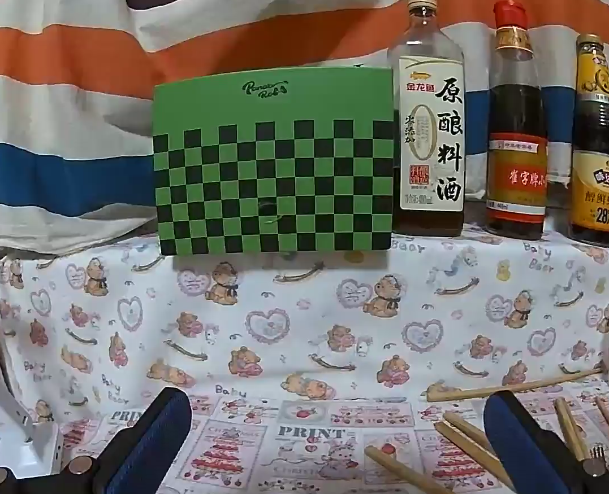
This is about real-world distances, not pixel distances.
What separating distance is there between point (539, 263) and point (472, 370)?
119mm

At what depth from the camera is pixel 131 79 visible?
28.1 centimetres

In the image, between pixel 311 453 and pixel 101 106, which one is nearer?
pixel 311 453

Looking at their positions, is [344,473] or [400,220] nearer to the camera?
[344,473]

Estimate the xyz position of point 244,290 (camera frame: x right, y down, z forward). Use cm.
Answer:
(-4.9, 3.5, 27.8)

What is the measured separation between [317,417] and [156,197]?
0.221m

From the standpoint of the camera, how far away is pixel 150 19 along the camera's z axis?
0.918 feet

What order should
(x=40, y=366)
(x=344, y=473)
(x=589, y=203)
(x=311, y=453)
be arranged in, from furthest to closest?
(x=40, y=366)
(x=589, y=203)
(x=311, y=453)
(x=344, y=473)

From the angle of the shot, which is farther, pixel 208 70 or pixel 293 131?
pixel 208 70

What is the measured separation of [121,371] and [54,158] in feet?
0.735

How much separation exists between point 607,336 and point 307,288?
34.0cm

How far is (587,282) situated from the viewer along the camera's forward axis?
26.0 centimetres

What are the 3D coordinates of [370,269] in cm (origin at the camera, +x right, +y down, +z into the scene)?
(5.2, 1.7, 27.0)

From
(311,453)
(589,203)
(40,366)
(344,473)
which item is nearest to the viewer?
(344,473)

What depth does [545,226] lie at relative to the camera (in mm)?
346

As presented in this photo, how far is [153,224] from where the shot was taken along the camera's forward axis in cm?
35.1

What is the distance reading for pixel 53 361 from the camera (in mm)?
309

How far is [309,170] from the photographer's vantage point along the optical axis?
23.5cm

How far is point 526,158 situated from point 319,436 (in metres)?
0.308

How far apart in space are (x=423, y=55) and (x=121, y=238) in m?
0.337

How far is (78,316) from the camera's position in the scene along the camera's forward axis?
0.962ft

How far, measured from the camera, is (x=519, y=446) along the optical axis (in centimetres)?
6.6

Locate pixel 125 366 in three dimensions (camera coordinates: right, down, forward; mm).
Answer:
(-176, 109, 289)
